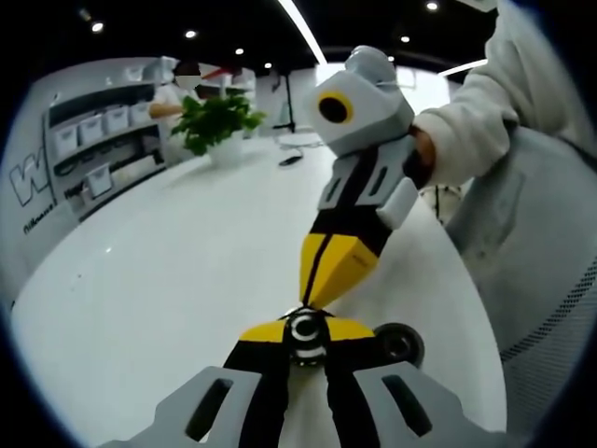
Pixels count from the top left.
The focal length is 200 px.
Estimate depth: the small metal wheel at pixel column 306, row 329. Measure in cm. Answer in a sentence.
The small metal wheel at pixel column 306, row 329 has a depth from the camera of 11.4 centimetres.
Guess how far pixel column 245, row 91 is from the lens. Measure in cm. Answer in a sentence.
From the viewpoint of this photo, pixel column 245, row 91 is 338.3 centimetres away.
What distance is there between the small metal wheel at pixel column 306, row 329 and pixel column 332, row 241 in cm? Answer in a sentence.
From the small metal wheel at pixel column 306, row 329 to pixel column 332, row 241 it is 5.8 centimetres.
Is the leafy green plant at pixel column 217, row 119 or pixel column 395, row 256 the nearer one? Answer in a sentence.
Measured from the camera, the closer of the leafy green plant at pixel column 217, row 119 and pixel column 395, row 256 is pixel column 395, row 256.
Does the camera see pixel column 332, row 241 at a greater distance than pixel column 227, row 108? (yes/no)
no
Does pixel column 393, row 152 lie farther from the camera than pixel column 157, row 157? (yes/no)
no
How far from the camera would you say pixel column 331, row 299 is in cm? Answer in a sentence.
Pixel column 331, row 299 has a depth from the camera of 11.1 centimetres.
